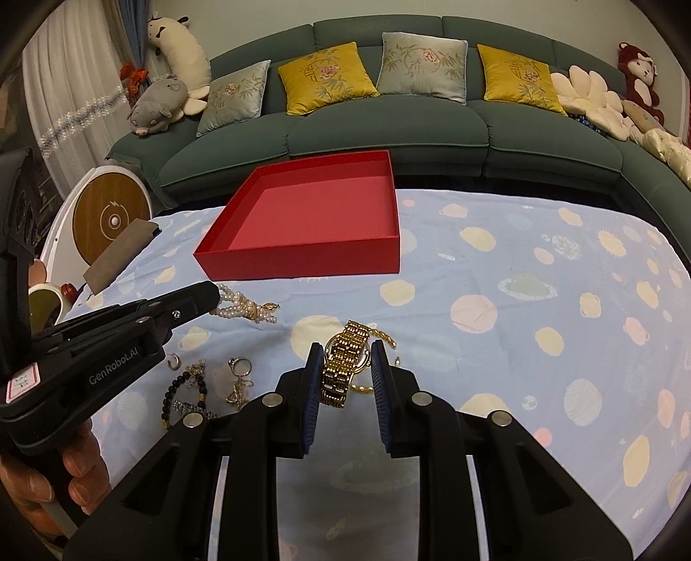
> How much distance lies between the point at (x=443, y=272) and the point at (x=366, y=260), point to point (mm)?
84
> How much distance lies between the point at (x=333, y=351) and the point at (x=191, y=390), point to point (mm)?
193
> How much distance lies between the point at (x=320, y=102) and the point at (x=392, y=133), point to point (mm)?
459
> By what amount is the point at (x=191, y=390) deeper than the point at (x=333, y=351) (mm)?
96
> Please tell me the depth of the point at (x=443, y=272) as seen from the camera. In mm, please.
271
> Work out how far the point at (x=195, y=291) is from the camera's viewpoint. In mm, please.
139
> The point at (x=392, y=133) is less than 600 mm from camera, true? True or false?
false
